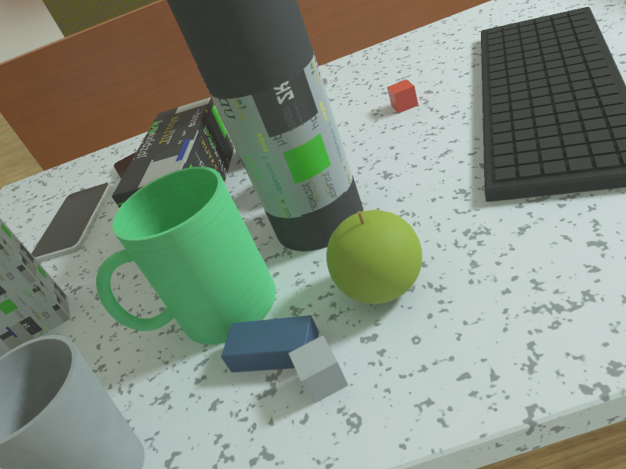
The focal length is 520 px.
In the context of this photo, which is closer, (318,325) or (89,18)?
(318,325)

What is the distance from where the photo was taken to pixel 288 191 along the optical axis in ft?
1.414

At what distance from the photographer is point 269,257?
0.484 m

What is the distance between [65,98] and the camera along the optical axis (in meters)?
0.946

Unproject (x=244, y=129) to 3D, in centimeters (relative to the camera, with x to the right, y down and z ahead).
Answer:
(-5.3, -8.1, 40.1)

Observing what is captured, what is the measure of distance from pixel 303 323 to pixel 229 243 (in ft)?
0.261

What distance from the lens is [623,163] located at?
0.410m

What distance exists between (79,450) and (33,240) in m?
0.445

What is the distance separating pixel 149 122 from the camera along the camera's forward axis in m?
0.997

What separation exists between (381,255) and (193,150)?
282mm

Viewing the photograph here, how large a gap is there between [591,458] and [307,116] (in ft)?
2.797

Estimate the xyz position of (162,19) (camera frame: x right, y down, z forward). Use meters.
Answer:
(-0.258, -0.370, 0.897)

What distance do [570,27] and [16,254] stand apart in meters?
0.640

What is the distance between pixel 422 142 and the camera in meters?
0.554

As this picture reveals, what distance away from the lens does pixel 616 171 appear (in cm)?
40.6

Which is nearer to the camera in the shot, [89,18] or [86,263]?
[86,263]

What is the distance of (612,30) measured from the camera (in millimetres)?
611

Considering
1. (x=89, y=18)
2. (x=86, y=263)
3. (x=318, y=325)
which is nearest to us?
(x=318, y=325)

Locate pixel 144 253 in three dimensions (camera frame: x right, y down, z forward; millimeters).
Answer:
(-117, 13, 361)

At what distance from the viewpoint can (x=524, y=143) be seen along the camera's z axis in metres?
0.466

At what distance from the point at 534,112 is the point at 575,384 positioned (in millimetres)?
290

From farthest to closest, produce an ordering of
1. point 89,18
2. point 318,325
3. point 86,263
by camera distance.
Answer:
1. point 89,18
2. point 86,263
3. point 318,325
